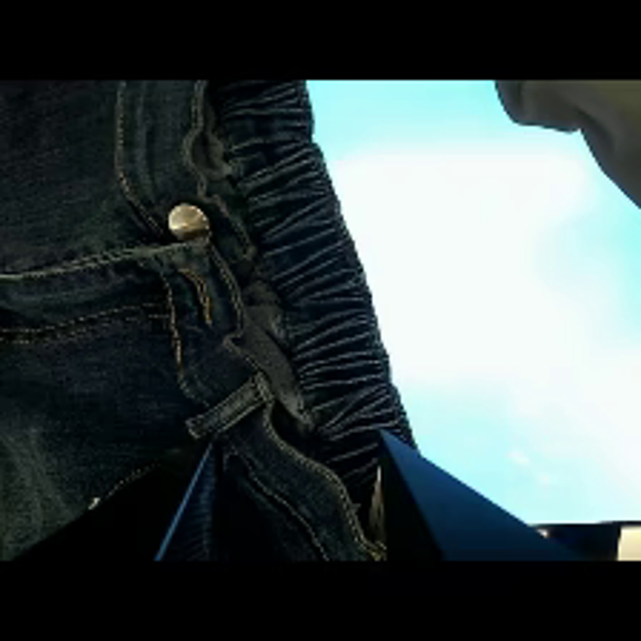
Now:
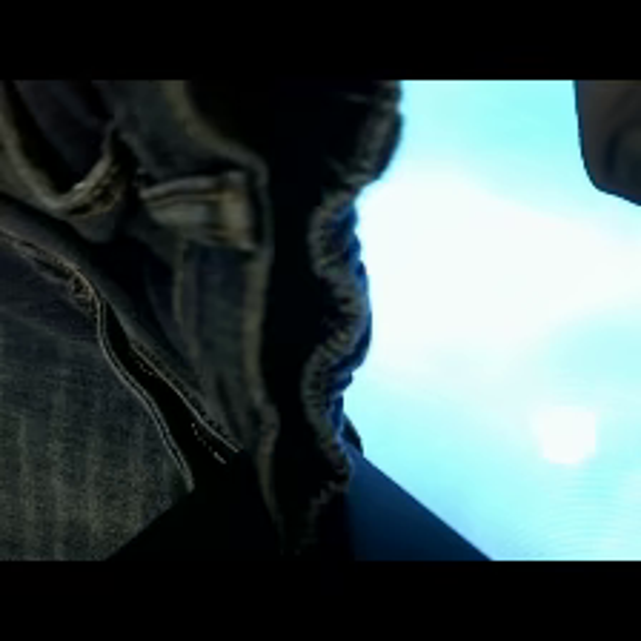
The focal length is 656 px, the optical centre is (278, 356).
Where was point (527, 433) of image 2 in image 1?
[526, 353]
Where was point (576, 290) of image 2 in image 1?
[528, 226]
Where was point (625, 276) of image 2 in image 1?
[560, 205]
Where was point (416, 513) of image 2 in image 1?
on the gripper
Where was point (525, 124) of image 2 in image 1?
[455, 118]
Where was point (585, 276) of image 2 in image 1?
[531, 213]
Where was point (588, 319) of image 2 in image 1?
[543, 245]
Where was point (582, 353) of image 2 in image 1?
[548, 273]
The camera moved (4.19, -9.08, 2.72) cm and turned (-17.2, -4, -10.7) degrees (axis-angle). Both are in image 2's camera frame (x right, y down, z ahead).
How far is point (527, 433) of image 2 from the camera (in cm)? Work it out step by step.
In image 1: (526, 353)
Lens distortion: small
Corrected for the turn = (526, 353) rotated by (17.2, 4, 10.7) degrees = (606, 203)
Parallax in y = 203 - 433 = -230 px
Pixels from centre = 203 - 356 = -153 px
Depth = (focal length * move down - pixels from centre * move ahead) / parallax = (656 * (-9.08) - (-153) * 2.72) / (-230) = (-5956.48 - (-416.16)) / (-230) = -5540.32 / (-230) = 24.1 cm
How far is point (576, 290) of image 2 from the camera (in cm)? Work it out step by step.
In image 1: (528, 226)
Lens distortion: small
Corrected for the turn = (528, 226) rotated by (17.2, 4, 10.7) degrees = (654, 57)
Parallax in y = 57 - 290 = -233 px
Pixels from centre = 57 - 356 = -299 px
Depth = (focal length * move down - pixels from centre * move ahead) / parallax = (656 * (-9.08) - (-299) * 2.72) / (-233) = (-5956.48 - (-813.28)) / (-233) = -5143.2 / (-233) = 22.1 cm
